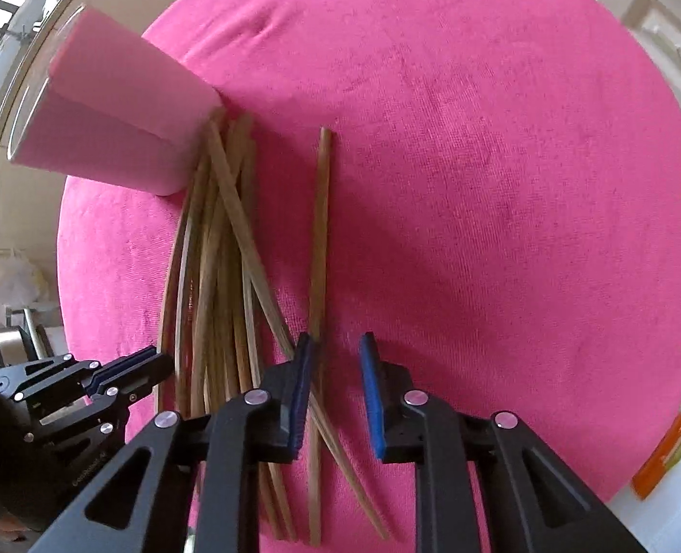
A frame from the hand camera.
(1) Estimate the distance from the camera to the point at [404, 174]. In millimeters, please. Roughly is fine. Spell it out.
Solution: one hundred twenty-five millimetres
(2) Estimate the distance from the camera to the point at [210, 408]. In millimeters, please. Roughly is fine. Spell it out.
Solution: one hundred fifty-two millimetres
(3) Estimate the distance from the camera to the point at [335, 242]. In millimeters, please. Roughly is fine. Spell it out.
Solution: one hundred thirty-five millimetres
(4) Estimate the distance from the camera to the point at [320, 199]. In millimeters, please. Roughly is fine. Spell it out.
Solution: one hundred thirty-four millimetres
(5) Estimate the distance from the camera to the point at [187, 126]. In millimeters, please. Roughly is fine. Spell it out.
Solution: one hundred thirty-one millimetres
